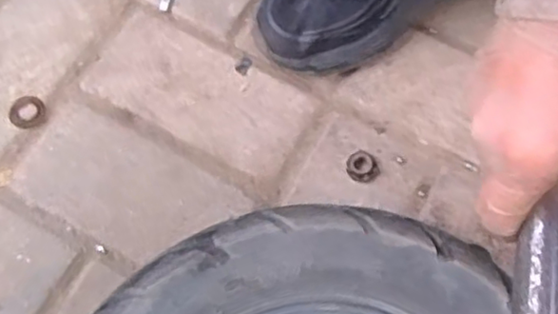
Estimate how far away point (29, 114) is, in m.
0.526
